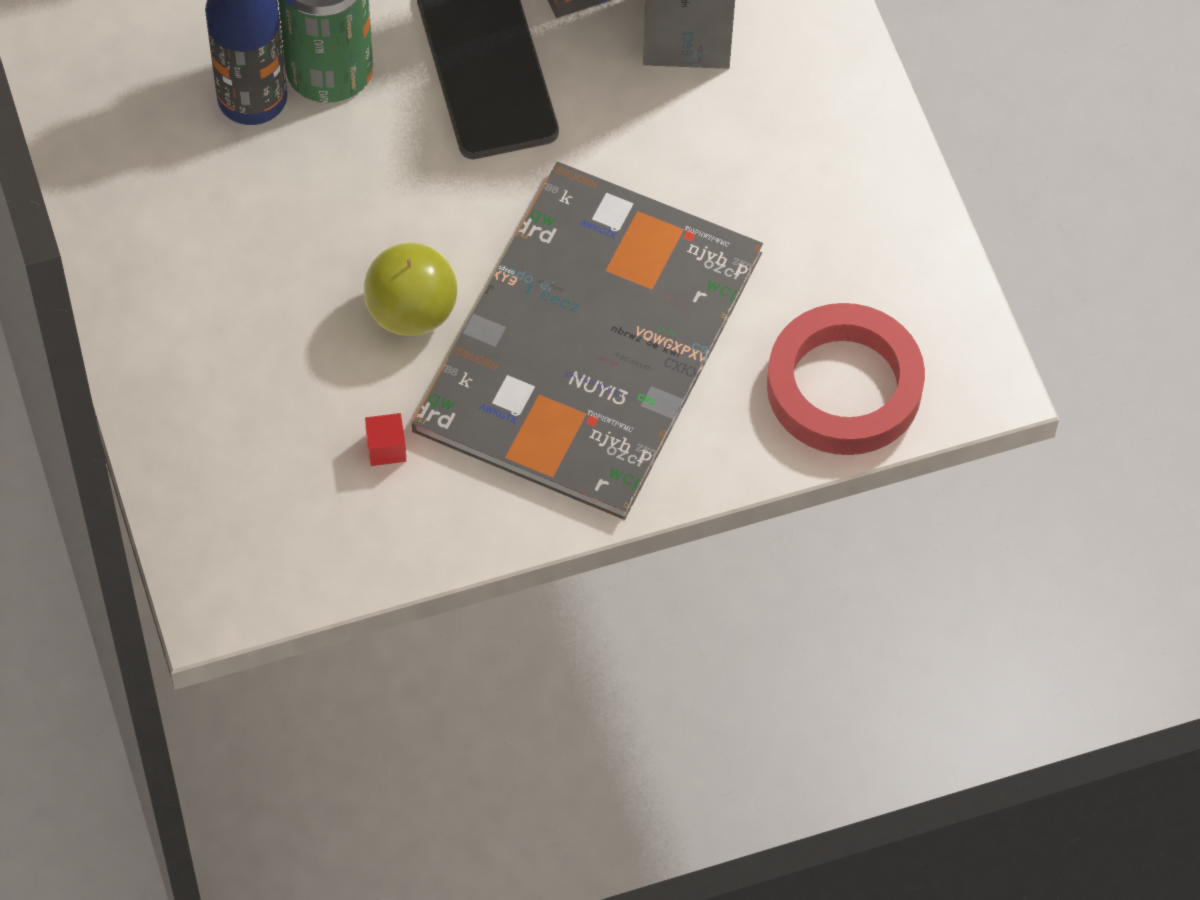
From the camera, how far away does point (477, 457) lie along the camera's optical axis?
2.590 metres

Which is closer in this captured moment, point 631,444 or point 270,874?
point 631,444

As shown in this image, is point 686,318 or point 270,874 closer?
point 686,318

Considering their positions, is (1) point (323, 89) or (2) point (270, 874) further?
(2) point (270, 874)

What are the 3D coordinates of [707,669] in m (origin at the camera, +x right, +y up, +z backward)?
(0.094, -0.192, -3.191)

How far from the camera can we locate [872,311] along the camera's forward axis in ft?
8.614

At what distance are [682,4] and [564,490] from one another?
380mm

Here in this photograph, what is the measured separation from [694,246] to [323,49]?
1.005 feet

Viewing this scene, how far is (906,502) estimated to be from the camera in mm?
3273

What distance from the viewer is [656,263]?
265.4 cm

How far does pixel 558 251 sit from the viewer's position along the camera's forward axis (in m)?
2.657

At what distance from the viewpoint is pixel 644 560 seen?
127.59 inches

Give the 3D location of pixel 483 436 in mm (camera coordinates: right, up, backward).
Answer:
(-82, 10, -2583)

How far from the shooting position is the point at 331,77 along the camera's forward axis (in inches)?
106.19

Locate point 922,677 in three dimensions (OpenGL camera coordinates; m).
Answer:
(0.282, -0.199, -3.191)

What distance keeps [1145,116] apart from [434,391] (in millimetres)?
1116

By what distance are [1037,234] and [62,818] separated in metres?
1.050

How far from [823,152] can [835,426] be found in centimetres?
24.7

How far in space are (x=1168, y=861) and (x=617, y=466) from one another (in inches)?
18.57

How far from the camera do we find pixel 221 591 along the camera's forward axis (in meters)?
2.538

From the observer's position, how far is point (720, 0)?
2675 millimetres
